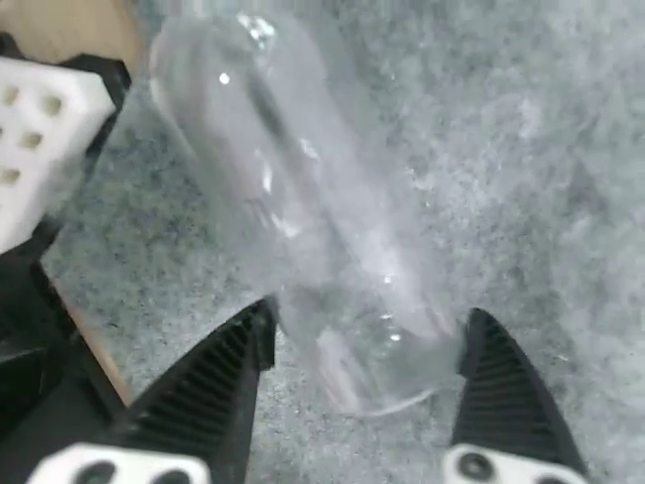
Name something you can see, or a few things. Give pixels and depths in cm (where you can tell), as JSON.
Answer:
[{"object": "clear bottle", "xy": [293, 182]}, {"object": "grey carpet", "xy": [524, 152], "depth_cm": 12.6}]

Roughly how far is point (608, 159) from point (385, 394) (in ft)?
0.32

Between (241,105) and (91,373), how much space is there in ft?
0.33

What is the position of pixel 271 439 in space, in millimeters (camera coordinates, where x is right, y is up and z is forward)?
(-16, -69, 160)

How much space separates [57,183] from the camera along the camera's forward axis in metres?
0.12

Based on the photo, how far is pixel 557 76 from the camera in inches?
4.73

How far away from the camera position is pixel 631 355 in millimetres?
146

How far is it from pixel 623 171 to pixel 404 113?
0.210ft

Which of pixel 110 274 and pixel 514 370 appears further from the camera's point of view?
pixel 110 274

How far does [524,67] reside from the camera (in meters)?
0.12

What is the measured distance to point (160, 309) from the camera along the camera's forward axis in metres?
0.14

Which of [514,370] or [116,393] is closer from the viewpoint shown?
[514,370]

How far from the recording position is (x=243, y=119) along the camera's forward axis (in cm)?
12.3

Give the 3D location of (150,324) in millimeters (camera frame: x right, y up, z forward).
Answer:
(-54, -26, 146)

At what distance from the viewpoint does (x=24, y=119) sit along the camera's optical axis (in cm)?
10.7

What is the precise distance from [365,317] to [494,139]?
2.49 inches

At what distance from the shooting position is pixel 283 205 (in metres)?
0.13
